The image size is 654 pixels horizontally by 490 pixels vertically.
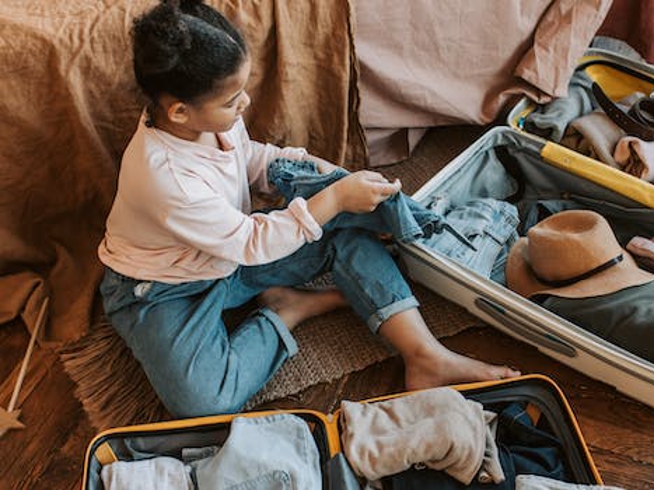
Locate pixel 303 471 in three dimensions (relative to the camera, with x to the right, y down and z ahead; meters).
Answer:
(-0.03, 0.28, 1.05)

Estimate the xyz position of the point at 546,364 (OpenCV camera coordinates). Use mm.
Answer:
(337, 183, 1274)

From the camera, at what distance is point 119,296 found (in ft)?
3.95

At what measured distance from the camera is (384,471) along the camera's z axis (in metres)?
1.06

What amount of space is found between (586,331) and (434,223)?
273mm

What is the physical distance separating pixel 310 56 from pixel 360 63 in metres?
0.10

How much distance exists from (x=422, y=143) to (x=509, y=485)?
761mm

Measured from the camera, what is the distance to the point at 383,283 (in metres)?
1.26

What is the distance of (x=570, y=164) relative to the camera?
140 cm

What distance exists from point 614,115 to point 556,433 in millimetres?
638

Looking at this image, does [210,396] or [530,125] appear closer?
[210,396]

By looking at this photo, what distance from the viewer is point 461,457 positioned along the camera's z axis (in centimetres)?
104

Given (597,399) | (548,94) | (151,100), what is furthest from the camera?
(548,94)

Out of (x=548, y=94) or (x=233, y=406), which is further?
(x=548, y=94)

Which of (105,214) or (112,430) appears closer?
(112,430)

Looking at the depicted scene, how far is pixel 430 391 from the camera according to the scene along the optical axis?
1.12m

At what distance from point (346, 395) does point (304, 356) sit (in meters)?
0.09

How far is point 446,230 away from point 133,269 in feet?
1.57

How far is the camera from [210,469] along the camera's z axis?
105 cm

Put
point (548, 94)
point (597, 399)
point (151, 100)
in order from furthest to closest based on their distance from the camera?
point (548, 94) → point (597, 399) → point (151, 100)

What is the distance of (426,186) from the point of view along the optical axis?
1.36 meters

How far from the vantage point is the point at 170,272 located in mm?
1173

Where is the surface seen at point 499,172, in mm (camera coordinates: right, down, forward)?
(304, -127, 1474)
